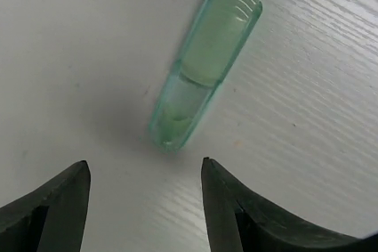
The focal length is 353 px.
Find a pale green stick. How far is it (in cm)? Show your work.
Location: (214, 55)
Edge pixels: (194, 17), (243, 45)
Span in pixels = sqrt((243 - 194)^2 + (45 - 17)^2) = 56 px
True span ≈ 2.6 cm
Depth = focal length * true span / span in pixels = 353 * 2.6 / 56 = 16.4 cm
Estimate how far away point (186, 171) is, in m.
0.183
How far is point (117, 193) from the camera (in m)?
0.192
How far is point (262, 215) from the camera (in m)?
0.088
